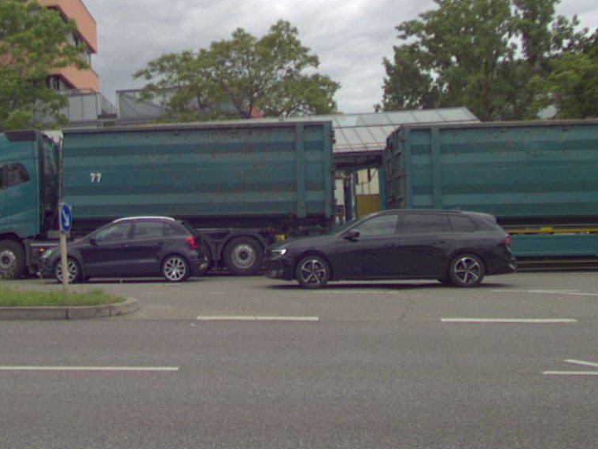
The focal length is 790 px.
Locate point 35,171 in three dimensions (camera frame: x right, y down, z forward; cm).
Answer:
(-758, -147, 2174)

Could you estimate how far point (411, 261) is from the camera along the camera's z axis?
14588 millimetres

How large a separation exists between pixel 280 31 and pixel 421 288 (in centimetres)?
2156

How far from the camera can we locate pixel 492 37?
72.8 metres

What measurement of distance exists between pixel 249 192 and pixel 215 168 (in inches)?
41.5

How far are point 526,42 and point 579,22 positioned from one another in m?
4.72

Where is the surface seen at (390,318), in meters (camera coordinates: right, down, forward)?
(1.08, 1.11, 9.98)

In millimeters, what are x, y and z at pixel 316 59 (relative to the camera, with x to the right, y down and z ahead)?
(694, -7023, 34616)

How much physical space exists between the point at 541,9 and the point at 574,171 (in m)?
47.8

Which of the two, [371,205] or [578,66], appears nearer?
[371,205]

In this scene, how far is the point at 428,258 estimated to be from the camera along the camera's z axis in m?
14.6

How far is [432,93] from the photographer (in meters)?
71.5

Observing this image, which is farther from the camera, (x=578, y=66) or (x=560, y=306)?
(x=578, y=66)

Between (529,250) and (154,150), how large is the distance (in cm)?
960

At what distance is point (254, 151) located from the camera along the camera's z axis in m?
20.1

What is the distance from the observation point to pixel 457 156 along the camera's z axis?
20.3 metres

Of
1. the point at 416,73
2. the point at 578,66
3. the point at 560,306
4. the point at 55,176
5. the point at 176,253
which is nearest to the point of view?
the point at 560,306

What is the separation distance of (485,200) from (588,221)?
2.80 metres

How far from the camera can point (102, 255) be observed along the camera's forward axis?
17157 mm

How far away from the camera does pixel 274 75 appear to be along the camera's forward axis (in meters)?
31.9

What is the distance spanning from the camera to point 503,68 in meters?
69.0

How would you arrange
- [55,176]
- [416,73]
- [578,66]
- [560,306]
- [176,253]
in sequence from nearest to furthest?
[560,306], [176,253], [55,176], [578,66], [416,73]

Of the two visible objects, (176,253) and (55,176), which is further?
(55,176)
